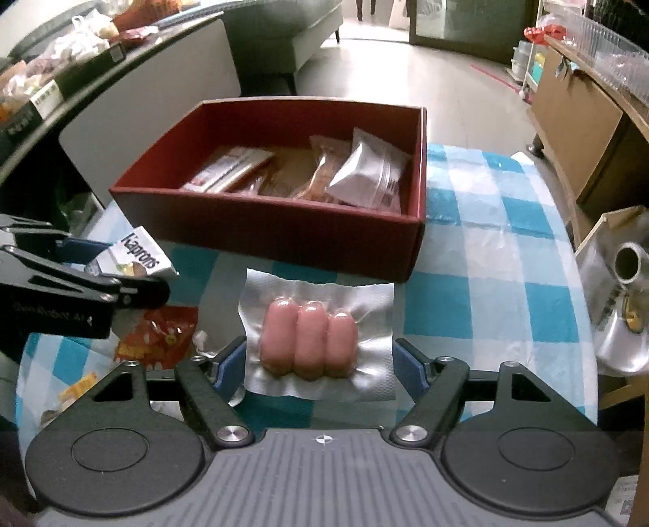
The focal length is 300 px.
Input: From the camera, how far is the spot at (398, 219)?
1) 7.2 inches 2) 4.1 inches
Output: 1
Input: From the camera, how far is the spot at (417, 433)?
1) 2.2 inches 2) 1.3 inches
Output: 1
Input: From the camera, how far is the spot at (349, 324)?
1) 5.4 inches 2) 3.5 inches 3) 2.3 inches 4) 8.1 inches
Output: 1
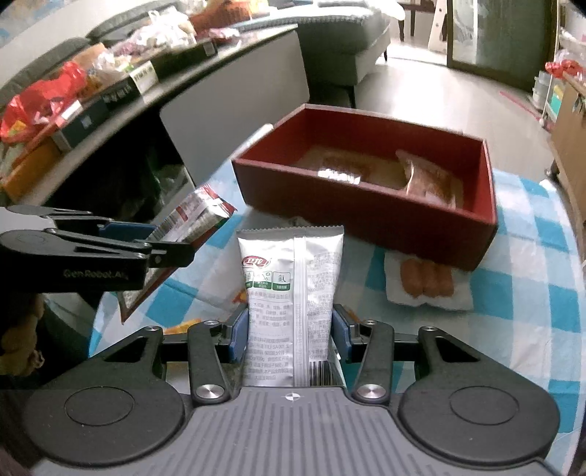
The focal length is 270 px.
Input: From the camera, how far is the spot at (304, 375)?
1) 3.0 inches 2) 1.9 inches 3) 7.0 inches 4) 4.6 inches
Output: 4
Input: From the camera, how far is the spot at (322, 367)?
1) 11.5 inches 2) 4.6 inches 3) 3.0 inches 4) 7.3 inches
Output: 2
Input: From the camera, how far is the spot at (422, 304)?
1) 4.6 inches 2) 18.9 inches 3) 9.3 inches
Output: 3
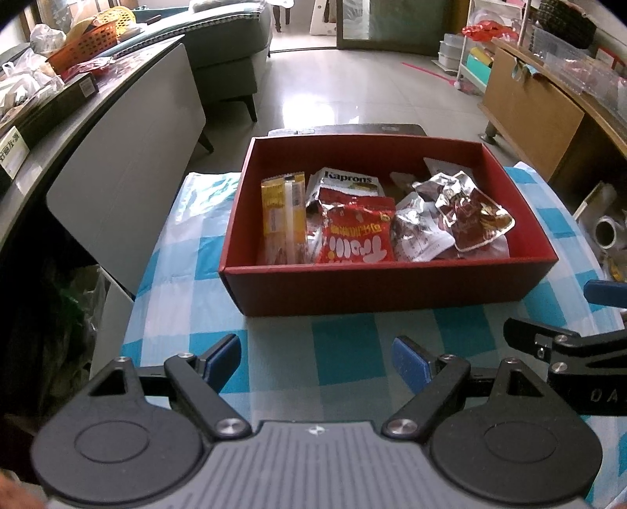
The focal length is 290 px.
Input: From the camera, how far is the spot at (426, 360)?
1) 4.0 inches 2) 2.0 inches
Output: 1
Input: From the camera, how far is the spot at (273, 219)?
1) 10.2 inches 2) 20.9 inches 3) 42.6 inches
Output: 1
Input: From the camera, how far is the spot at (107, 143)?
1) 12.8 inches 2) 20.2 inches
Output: 1
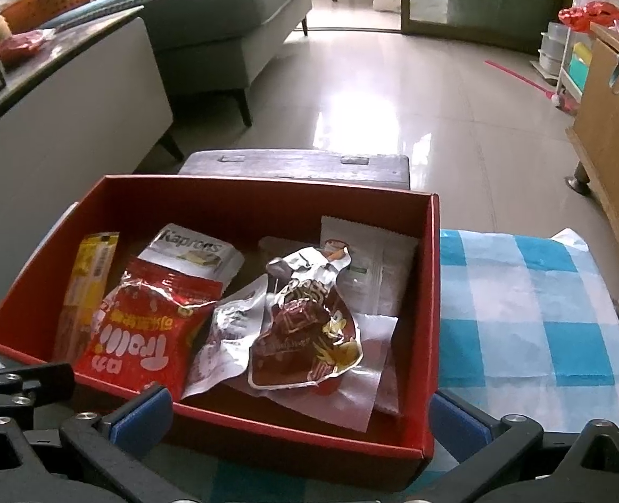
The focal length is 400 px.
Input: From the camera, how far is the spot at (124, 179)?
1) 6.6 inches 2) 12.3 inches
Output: 2
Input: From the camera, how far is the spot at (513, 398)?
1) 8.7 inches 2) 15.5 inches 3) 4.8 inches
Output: 1
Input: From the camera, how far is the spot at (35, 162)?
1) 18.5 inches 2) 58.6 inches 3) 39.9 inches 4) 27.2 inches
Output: 1
